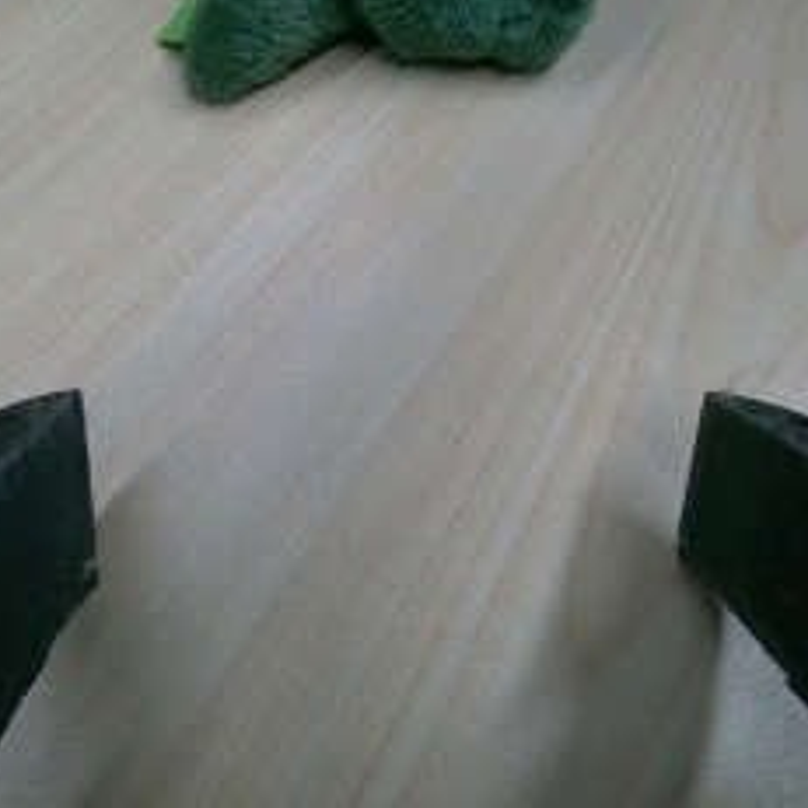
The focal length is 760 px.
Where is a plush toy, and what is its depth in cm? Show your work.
Location: (264, 19)
Edge pixels: (166, 34), (578, 34)
Size in the image = 578 − 166 = 412 px
True size ≈ 8.0 cm
Distance from the camera = focal length × true size ÷ size in the image = 760 × 8.0 ÷ 412 = 14.8 cm
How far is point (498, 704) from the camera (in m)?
0.09
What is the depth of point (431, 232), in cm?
12.9
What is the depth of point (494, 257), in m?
0.13
